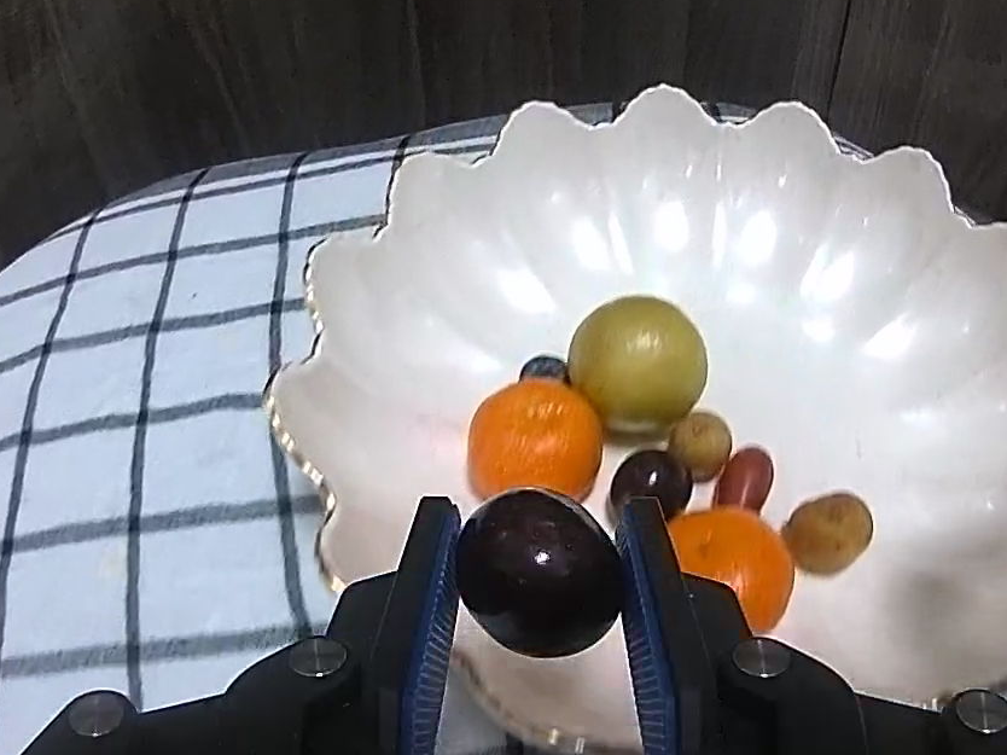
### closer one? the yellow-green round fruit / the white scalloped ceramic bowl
Of the yellow-green round fruit and the white scalloped ceramic bowl, the camera is closer to the yellow-green round fruit.

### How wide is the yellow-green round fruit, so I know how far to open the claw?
The yellow-green round fruit has a width of 44 mm.

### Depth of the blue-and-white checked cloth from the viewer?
The z-distance from the camera to the blue-and-white checked cloth is 276 mm.

